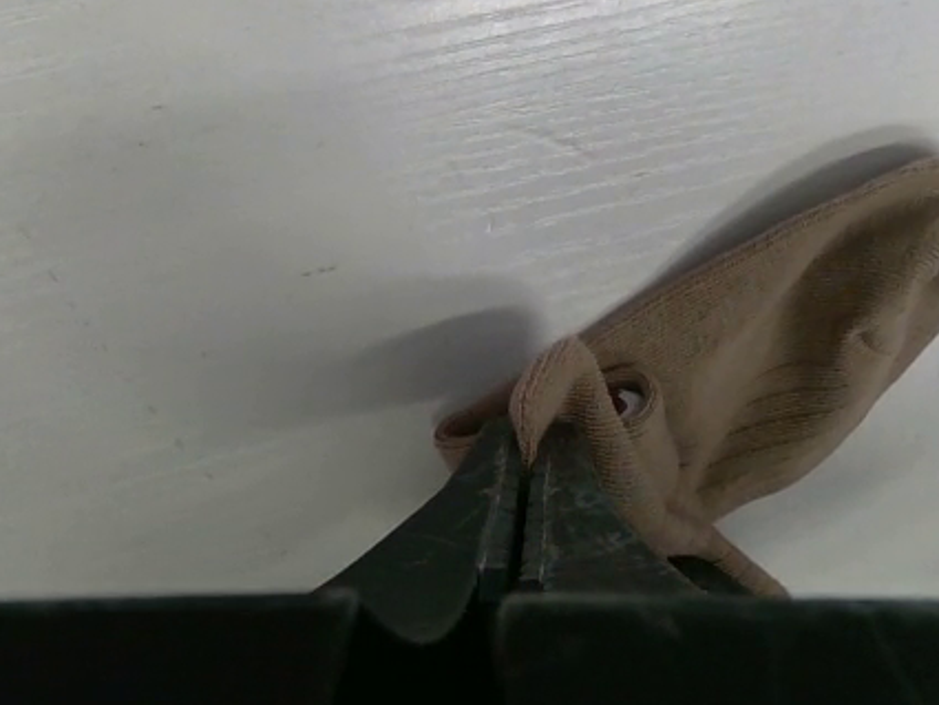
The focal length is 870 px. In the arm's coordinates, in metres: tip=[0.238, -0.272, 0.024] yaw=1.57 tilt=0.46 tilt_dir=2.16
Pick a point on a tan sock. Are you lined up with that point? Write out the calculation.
Tan sock: pixel (750, 363)
Where the gripper would land: (506, 387)
Gap right in the image ≈ 0.051 m
Gap up in the image ≈ -0.007 m (measured in the arm's xy plane; from this camera angle, the point appears above the landing spot)
Image right, in the arm's axes = (cos(yaw), sin(yaw)) = (cos(1.57), sin(1.57)) = (0.001, 1.000)
Image up, in the arm's axes = (-sin(yaw), cos(yaw)) = (-1.000, 0.001)
Move = gap right × image right + gap up × image up = 0.051 × (0.001, 1.000) + (-0.007) × (-1.000, 0.001) = (0.007, 0.051) m
New position = tip + move = (0.238, -0.272) + (0.007, 0.051) = (0.245, -0.221) m
Length of the move = √(0.007² + 0.051²) = 0.051 m
Lined up (within 0.02 m)? 0.051 ≥ 0.02, so no
